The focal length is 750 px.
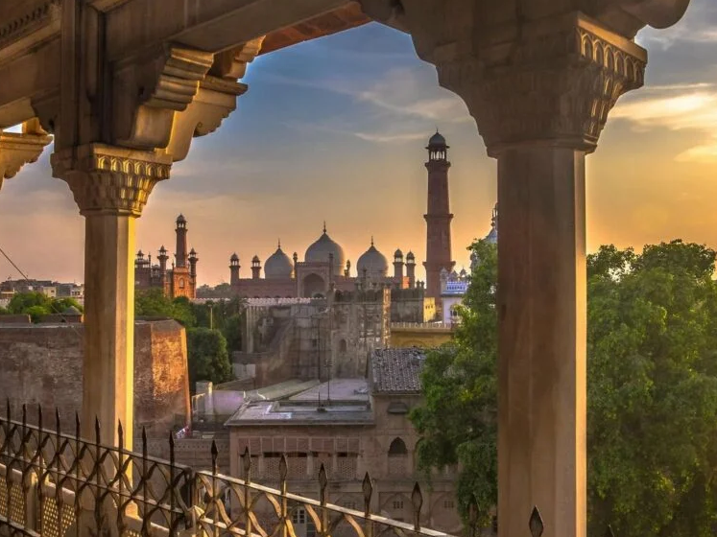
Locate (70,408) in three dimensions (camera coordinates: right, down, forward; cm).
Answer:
(-969, 473, 2483)

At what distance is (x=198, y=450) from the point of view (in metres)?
25.6

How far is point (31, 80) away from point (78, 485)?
273cm

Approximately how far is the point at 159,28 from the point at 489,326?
1095cm

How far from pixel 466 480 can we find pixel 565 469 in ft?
36.6

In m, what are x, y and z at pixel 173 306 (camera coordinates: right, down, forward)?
(-12.44, 2.55, 49.71)

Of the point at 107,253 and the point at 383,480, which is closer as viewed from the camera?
the point at 107,253

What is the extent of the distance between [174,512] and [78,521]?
0.83m

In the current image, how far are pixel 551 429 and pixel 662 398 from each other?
34.5 ft

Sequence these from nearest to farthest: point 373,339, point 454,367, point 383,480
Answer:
1. point 454,367
2. point 383,480
3. point 373,339

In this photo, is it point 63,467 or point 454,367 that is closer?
point 63,467

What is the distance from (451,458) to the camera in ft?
48.2

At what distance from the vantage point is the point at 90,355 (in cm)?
438

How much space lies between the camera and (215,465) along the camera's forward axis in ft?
10.4

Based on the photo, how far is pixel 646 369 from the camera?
476 inches

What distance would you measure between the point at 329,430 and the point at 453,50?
21652mm

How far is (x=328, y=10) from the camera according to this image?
11.5 ft

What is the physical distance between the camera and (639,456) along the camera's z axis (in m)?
11.9

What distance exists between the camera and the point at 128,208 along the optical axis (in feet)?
14.5

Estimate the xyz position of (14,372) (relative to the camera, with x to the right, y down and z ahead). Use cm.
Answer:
(-1126, 341, 2413)

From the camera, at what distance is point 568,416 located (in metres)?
2.41

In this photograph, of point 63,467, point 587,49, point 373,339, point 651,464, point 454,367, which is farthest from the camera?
point 373,339

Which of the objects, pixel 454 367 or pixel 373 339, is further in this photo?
pixel 373 339
